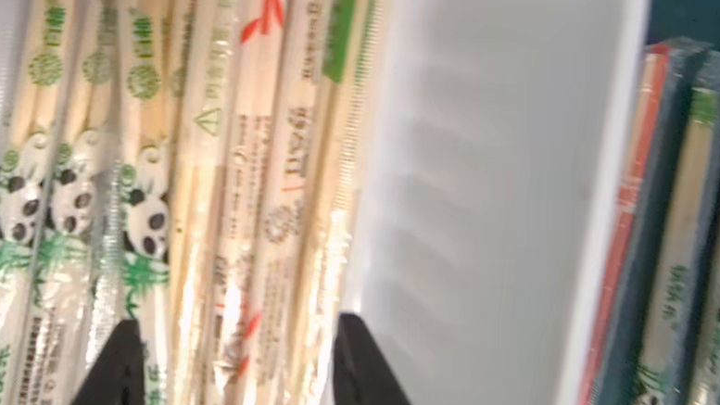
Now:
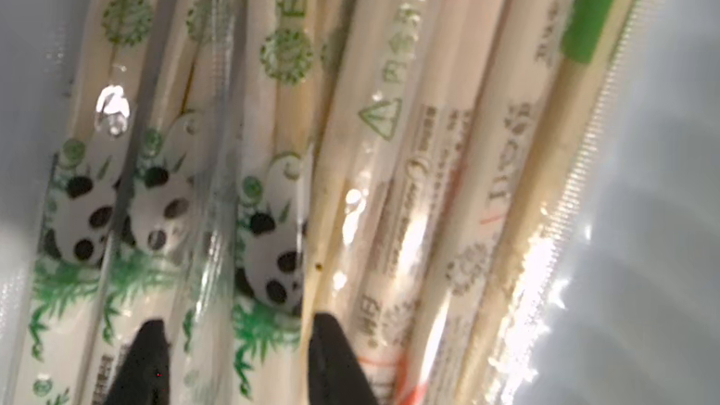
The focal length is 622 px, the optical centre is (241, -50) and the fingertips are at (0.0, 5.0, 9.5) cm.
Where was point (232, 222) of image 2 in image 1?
[118, 200]
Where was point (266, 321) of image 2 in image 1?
[144, 268]
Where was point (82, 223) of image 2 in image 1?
[17, 212]
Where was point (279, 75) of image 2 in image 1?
[140, 95]
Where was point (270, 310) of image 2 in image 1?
[146, 259]
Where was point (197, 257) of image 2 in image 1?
[99, 234]
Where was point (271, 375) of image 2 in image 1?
[150, 309]
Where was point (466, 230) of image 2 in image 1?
[274, 196]
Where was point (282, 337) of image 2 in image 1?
[155, 279]
